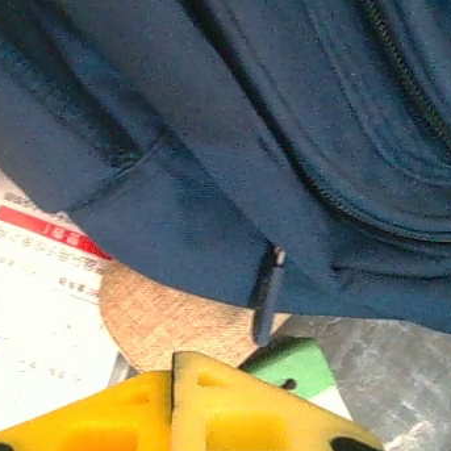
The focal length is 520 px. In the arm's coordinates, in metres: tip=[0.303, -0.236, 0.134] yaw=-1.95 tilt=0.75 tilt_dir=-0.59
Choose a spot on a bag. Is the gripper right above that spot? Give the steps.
Bag: pixel (234, 150)
Spot straight below the gripper: (125, 360)
Error right in the image ≈ 0.021 m
Error up in the image ≈ 0.053 m
Image right, in the arm's axes = (cos(yaw), sin(yaw)) = (cos(-1.95), sin(-1.95)) = (-0.370, -0.929)
Image up, in the arm's axes = (-sin(yaw), cos(yaw)) = (0.929, -0.370)
Move = error right · image right + error up · image up = 0.021 · (-0.370, -0.929) + 0.053 · (0.929, -0.370) = (0.041, -0.039) m
New position = tip + move = (0.303, -0.236) + (0.041, -0.039) = (0.344, -0.275) m
Length of the move = √(0.041² + (-0.039)²) = 0.057 m
Lined up (within 0.02 m)? 0.057 ≥ 0.02, so no
